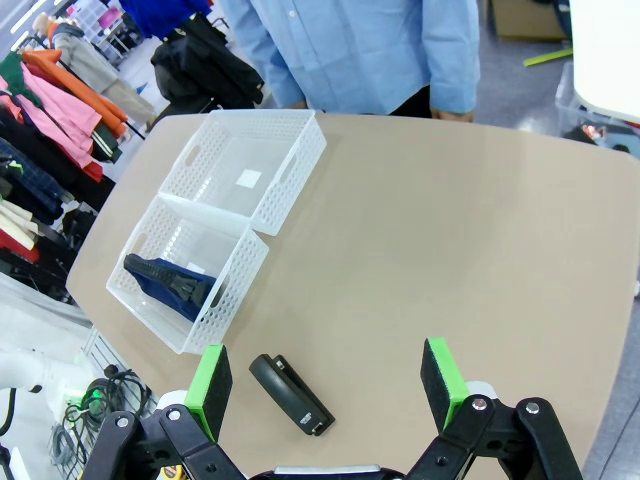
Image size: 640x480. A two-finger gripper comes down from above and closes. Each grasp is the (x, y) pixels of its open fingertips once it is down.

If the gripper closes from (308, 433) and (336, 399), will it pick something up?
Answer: No

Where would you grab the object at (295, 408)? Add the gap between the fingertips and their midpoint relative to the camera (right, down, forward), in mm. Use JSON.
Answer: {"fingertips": [[278, 416], [309, 373]], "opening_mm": 70, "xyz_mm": [-33, 184, 423]}

